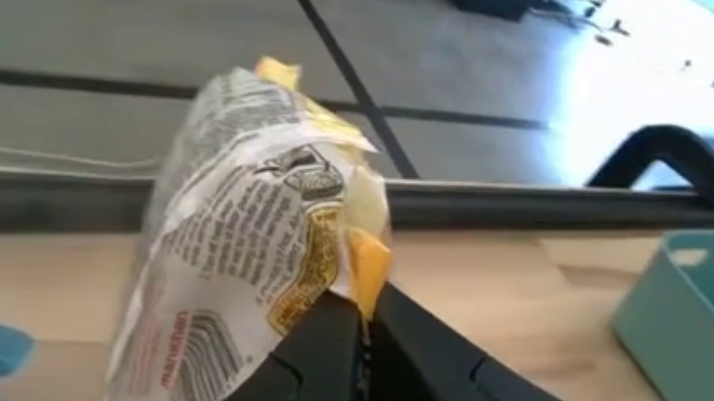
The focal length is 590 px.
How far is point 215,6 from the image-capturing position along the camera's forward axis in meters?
2.446

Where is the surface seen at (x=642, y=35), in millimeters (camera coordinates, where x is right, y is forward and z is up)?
(1867, 4017, 1088)

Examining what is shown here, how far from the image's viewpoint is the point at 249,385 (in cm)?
6.6

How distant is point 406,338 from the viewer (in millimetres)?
81

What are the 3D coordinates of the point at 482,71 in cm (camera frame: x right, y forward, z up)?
(59.7, 289.8, 62.2)

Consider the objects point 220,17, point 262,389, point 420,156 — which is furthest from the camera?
point 220,17

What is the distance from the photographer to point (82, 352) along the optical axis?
21.4 cm

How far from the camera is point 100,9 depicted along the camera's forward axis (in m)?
2.097

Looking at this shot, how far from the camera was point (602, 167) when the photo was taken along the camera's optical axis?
1.814ft

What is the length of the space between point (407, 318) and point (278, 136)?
5.2cm

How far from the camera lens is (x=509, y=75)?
2.974 m

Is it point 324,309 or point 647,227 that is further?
point 647,227

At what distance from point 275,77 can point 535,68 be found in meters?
3.231

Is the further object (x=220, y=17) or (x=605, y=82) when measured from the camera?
(x=605, y=82)

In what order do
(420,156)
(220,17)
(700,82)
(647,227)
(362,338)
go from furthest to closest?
(700,82), (220,17), (420,156), (647,227), (362,338)

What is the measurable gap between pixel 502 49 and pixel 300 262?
3.295m

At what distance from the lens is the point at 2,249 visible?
23.2 cm

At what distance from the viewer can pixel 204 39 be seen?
7.230 feet

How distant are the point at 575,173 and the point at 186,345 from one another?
2.489 m

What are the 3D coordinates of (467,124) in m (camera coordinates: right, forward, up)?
(0.442, 2.428, 0.308)

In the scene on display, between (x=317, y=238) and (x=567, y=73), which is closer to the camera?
(x=317, y=238)

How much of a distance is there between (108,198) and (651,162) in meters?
0.444

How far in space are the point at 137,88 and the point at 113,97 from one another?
0.311ft
